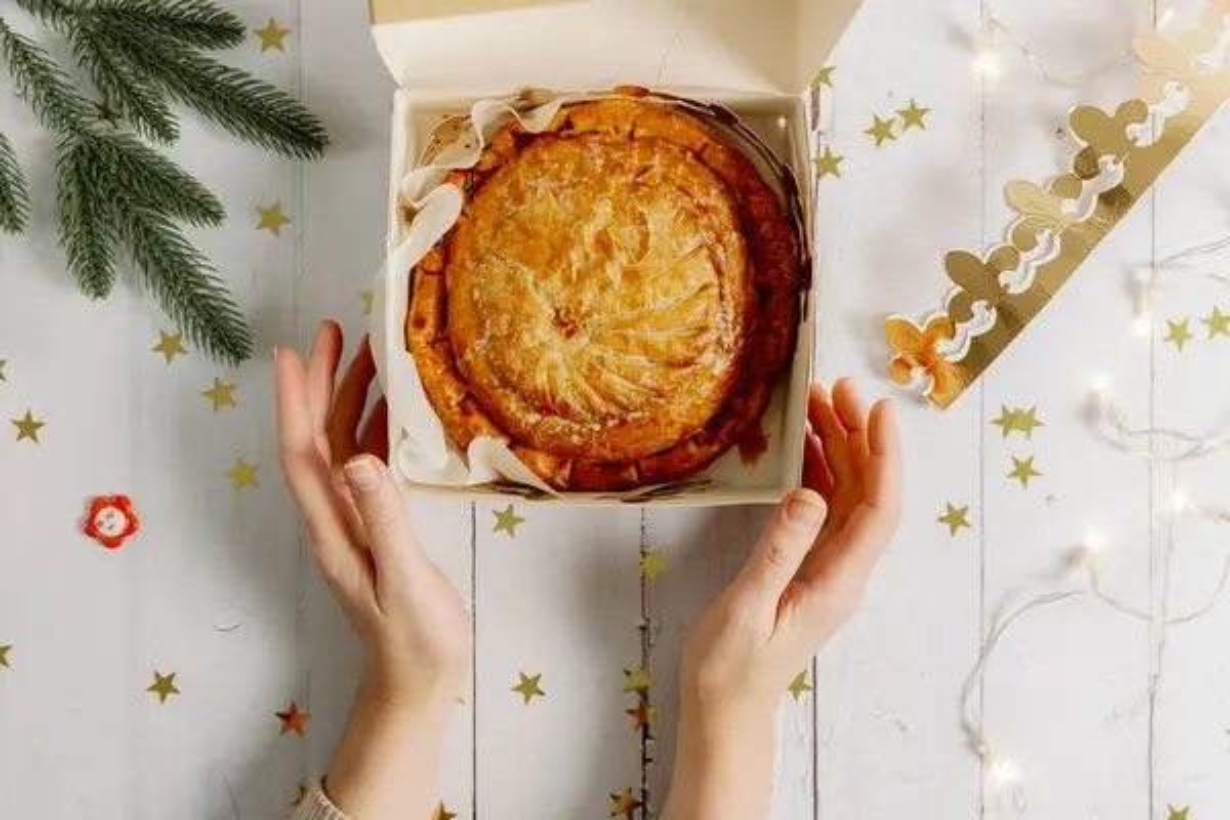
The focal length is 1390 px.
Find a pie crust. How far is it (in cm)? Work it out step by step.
Location: (607, 296)
Endpoints: (456, 443), (747, 160)
Span in the image = sqrt((747 - 456)^2 + (443 - 160)^2) = 406 px
Real span: about 20.5 cm
Depth = focal length * real span / span in the image = 1390 * 20.5 / 406 = 70.2 cm
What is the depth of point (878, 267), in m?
0.784
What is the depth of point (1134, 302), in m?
0.788
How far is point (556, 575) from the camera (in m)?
0.793
